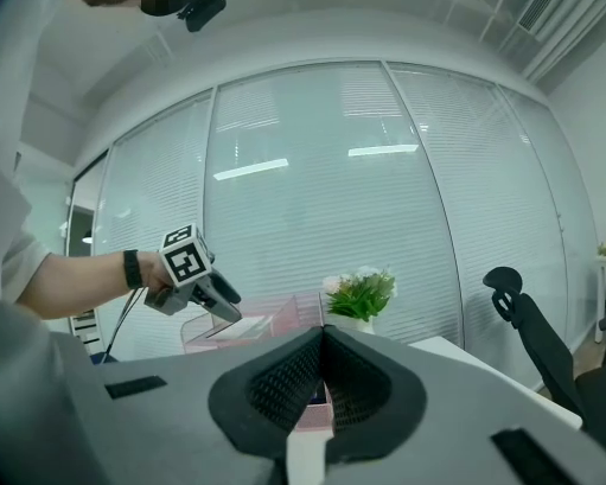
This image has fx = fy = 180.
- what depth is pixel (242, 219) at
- ~75.2 centimeters
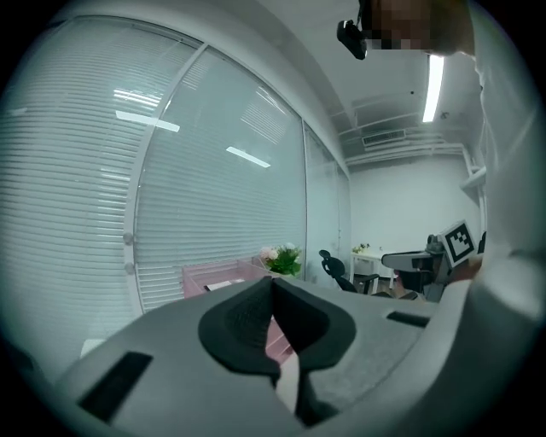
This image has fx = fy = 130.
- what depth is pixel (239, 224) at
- ~59.6 centimeters
